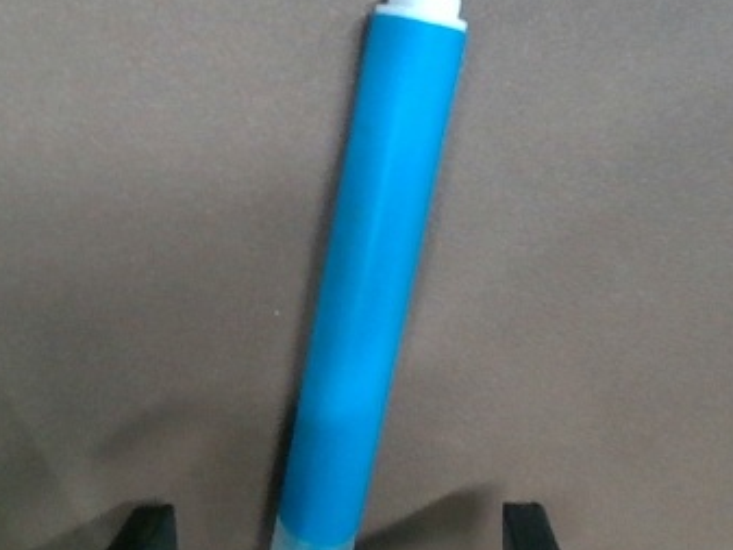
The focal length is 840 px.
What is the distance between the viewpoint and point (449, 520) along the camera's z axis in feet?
0.555

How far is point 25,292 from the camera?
14.9 cm

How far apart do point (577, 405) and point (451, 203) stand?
0.048 metres

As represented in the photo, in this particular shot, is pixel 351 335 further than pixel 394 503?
No

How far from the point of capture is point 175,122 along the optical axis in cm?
14.4

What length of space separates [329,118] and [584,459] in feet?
0.277

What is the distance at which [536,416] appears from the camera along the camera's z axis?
0.542 ft

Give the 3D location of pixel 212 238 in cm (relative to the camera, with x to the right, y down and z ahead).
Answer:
(-2.7, -0.7, 15.0)

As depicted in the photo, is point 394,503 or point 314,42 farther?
point 394,503

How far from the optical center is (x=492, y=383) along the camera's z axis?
0.533ft

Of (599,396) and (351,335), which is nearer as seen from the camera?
(351,335)

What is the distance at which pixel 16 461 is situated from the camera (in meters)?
0.157

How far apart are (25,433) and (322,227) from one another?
6.6 cm

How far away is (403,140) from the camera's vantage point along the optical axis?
0.444 feet

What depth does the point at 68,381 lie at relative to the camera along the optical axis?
0.154 m

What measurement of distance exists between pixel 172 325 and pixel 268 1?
0.059 metres

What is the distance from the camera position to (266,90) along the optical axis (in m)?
0.144

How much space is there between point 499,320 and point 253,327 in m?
0.046

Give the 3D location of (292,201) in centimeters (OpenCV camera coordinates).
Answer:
(-1.3, -1.3, 14.9)

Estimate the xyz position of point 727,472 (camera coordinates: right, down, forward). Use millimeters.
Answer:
(75, 41, 173)
